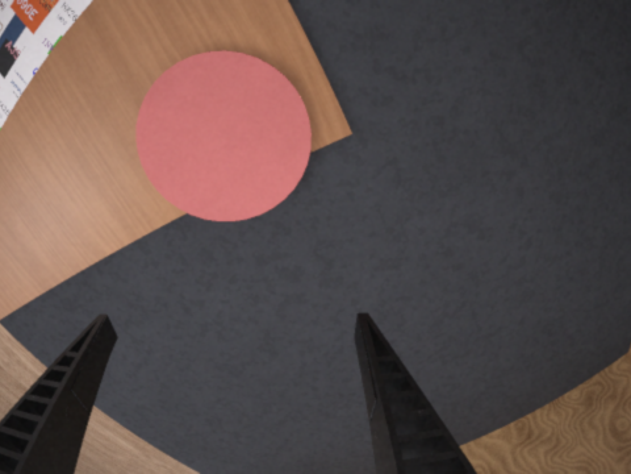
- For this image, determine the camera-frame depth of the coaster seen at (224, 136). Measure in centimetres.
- Looks like 18.5 cm.
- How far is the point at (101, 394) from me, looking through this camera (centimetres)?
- I'd say 31.2 cm.
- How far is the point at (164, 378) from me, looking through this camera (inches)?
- Roughly 11.7 in.
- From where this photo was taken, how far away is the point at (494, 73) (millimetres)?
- 183 mm or so.
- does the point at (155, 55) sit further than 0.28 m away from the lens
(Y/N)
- N
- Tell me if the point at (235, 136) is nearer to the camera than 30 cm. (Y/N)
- Y
